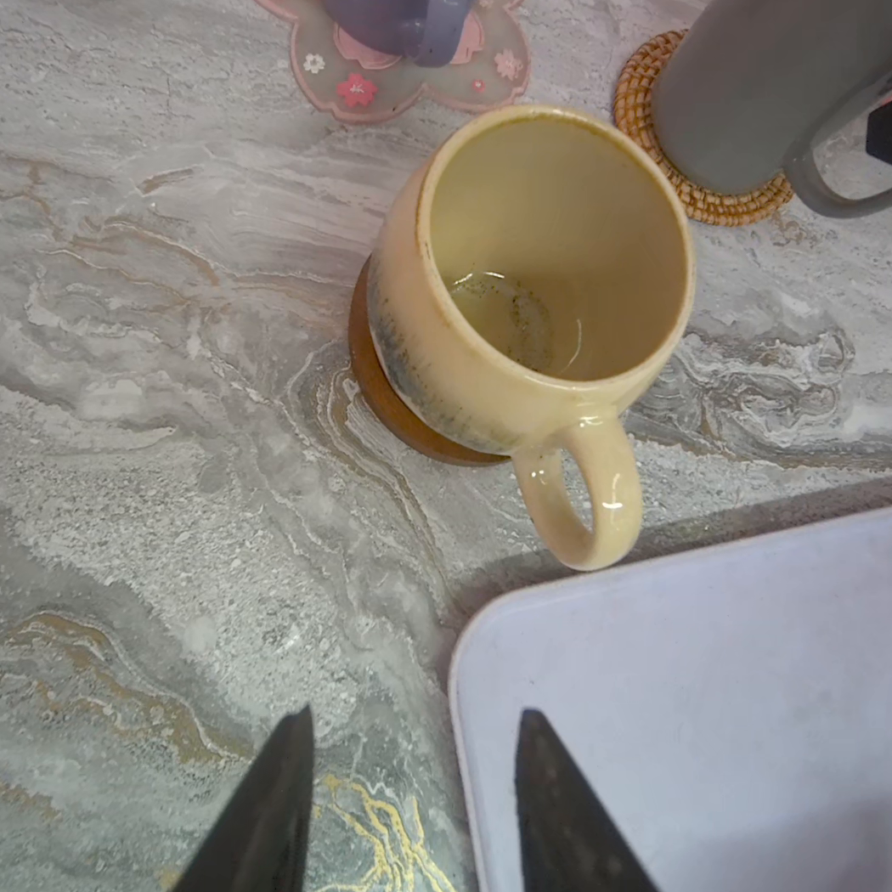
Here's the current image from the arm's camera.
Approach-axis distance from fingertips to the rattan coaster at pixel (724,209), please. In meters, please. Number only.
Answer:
0.242
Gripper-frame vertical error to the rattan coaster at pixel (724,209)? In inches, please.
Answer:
up 1.7
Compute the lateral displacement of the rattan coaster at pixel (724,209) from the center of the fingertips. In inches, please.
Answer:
right 6.2
